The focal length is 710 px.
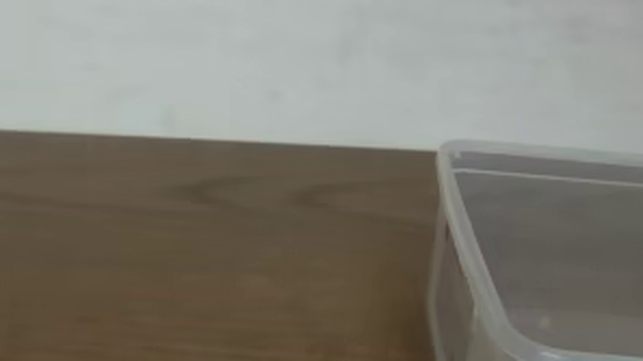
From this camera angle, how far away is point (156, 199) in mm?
509

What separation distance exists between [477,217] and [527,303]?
2.74 inches

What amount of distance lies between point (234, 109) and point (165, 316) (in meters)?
0.246

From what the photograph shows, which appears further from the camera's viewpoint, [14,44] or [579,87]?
[579,87]

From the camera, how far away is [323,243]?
1.568 feet

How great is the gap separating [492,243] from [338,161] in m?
0.214

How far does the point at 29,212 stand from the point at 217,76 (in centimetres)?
19.0

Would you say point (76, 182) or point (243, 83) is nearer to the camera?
point (76, 182)

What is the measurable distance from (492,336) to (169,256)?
0.823 feet

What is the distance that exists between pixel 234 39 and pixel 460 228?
1.036ft

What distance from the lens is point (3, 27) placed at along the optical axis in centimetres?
55.2

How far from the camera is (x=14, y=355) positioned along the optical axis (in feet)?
1.128

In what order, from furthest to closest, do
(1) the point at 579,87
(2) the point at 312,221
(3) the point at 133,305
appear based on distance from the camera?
1. (1) the point at 579,87
2. (2) the point at 312,221
3. (3) the point at 133,305

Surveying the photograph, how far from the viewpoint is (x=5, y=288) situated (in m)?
0.394

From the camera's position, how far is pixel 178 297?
0.406 meters

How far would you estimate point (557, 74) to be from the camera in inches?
23.60

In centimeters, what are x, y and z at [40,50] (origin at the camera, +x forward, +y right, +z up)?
(56.2, -22.8, 10.4)

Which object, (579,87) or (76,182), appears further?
(579,87)

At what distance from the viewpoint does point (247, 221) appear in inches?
19.51

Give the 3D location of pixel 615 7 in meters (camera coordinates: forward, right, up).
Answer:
(0.580, 0.226, 0.132)

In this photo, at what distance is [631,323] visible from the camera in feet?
1.389

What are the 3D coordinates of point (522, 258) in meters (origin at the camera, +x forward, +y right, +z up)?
(0.420, 0.117, -0.047)

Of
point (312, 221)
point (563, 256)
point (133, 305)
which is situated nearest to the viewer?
point (133, 305)
